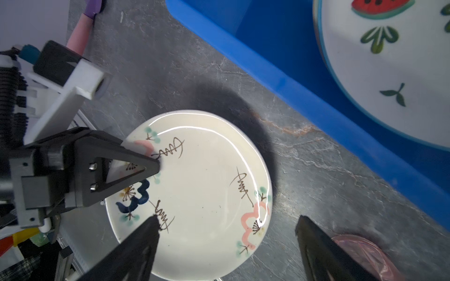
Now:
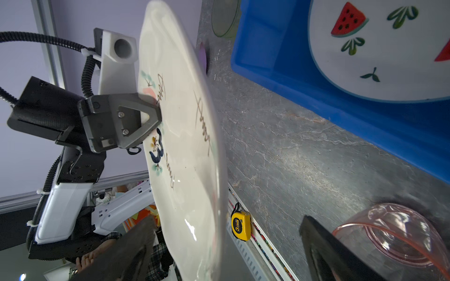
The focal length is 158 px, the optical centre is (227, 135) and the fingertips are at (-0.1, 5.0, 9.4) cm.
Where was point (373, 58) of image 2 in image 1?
[404, 68]
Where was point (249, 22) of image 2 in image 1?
out of view
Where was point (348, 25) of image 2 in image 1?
[380, 1]
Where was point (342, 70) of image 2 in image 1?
[358, 73]
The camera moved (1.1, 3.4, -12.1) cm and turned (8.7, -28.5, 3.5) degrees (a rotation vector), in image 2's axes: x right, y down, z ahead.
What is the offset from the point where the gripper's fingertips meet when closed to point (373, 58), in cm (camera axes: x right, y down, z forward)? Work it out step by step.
In image 1: (404, 68)
Lens distortion: small
Without the rotation = (404, 68) rotated by (-8.7, 28.5, -3.5) degrees = (789, -18)
Disparity in x = 789 − 373 = 416 px
Pixels from centre = 789 − 227 = 562 px
Depth = (focal length × move right − pixels from centre × move ahead) / disparity = (158 × 1.1 − 562 × (-12.1)) / 416 = (173.8 − (-6800.2)) / 416 = 6974 / 416 = 16.8 cm
Right of the camera ≈ 15.5 cm
Down from the camera ≈ -7.7 cm
Offset = (right, down, depth) − fingertips = (15.5, -7.7, 16.8) − (-0.1, 5.0, 9.4) = (15.6, -12.7, 7.4) cm
Between the fingers? no
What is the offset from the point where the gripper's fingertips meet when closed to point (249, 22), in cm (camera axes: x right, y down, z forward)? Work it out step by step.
In image 1: out of view, so can't triangulate
Estimated depth ≈ 23.3 cm
Right of the camera ≈ 3.1 cm
Down from the camera ≈ -15.7 cm
Offset = (right, down, depth) − fingertips = (3.1, -15.7, 23.3) − (-0.1, 5.0, 9.4) = (3.2, -20.7, 13.9) cm
Between the fingers? no
